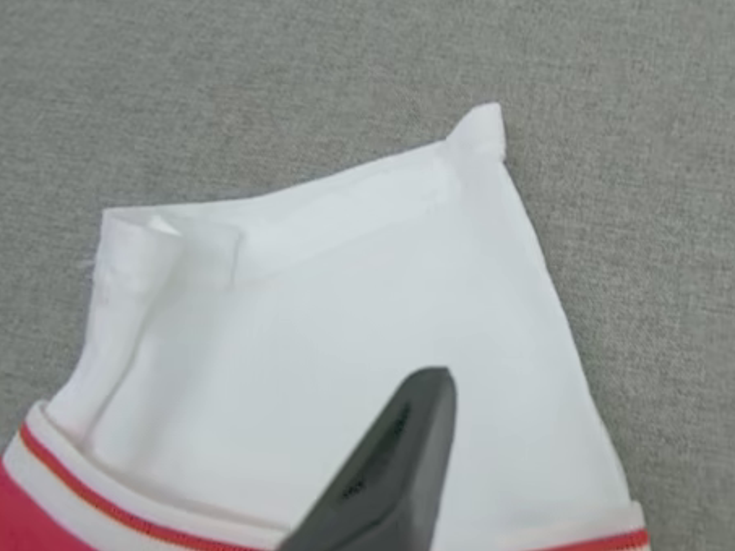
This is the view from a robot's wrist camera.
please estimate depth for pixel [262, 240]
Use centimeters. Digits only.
23.1
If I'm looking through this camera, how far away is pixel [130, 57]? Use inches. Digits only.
11.1
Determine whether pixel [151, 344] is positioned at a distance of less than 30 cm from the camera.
Yep.
